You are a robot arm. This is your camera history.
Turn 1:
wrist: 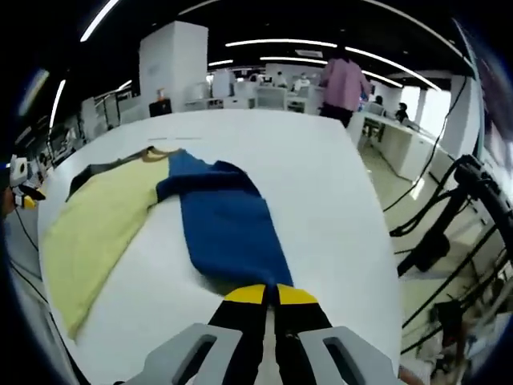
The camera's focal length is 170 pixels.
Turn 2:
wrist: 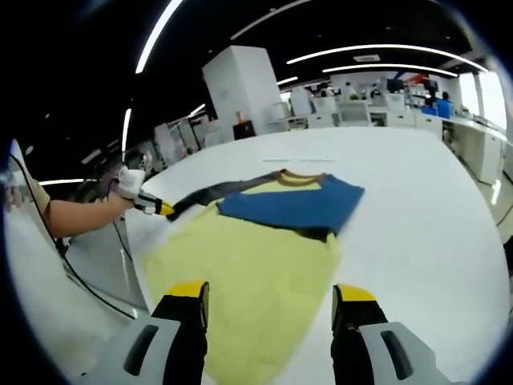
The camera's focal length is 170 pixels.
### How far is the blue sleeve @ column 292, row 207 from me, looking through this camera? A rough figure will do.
12 inches

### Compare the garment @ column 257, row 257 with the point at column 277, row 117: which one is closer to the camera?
the garment @ column 257, row 257

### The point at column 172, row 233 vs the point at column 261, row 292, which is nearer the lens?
the point at column 261, row 292

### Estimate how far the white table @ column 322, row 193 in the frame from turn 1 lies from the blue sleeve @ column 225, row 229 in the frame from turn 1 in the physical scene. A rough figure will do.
6 inches

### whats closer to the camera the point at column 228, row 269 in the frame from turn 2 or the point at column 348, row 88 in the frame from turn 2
the point at column 228, row 269 in the frame from turn 2

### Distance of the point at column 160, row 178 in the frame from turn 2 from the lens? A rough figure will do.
46 inches

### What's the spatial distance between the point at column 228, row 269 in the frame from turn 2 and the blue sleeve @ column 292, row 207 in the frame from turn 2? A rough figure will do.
6 inches

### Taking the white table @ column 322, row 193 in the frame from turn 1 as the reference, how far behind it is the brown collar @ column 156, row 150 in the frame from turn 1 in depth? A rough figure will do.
5 inches

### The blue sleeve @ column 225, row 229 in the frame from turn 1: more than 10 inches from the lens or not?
no

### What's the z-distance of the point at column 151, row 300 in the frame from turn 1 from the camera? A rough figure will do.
4 inches

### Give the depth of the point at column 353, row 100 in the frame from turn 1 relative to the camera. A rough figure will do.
64 inches

